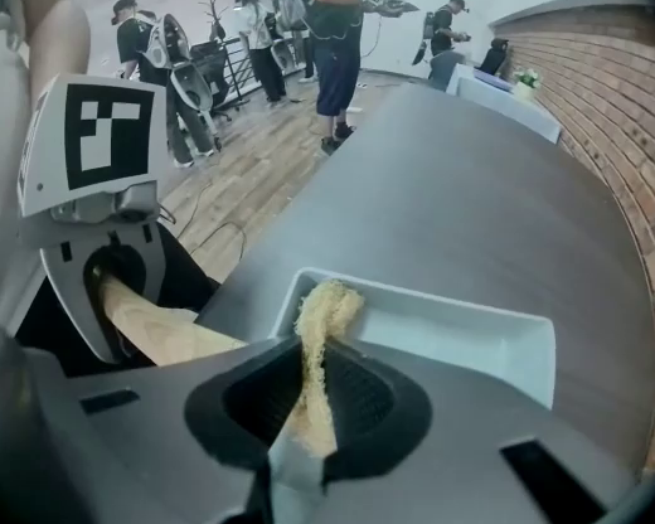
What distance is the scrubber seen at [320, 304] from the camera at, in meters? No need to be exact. approximately 0.13 meters
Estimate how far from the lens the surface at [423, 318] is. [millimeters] approximately 137 millimeters
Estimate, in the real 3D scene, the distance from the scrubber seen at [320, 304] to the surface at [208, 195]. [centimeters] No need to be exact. approximately 151 centimeters
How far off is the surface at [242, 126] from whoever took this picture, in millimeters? approximately 1728 millimeters
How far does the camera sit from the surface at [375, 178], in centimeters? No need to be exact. approximately 22 centimeters
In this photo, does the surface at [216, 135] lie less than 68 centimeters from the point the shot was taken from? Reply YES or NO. NO
